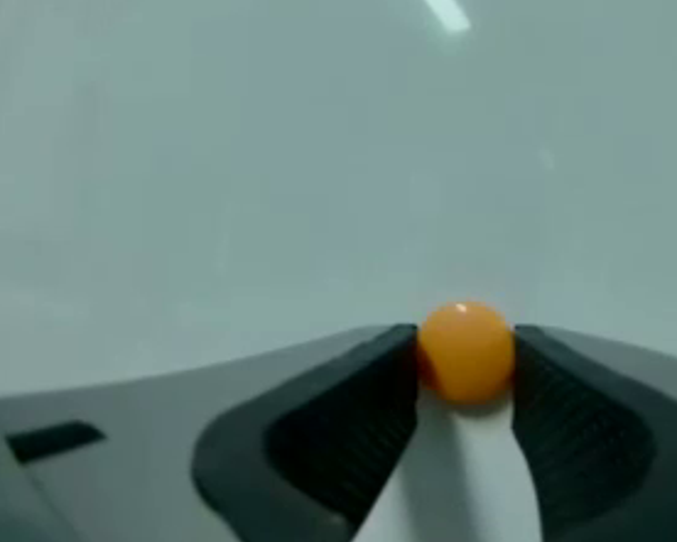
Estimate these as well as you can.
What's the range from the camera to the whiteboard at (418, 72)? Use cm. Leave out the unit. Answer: 12.0
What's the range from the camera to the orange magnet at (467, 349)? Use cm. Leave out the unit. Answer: 11.3
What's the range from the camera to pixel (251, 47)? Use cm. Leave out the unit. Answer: 15.5
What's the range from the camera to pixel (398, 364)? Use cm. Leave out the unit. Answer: 10.9
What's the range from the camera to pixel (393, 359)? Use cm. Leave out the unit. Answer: 10.6
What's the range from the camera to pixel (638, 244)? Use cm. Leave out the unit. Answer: 8.9
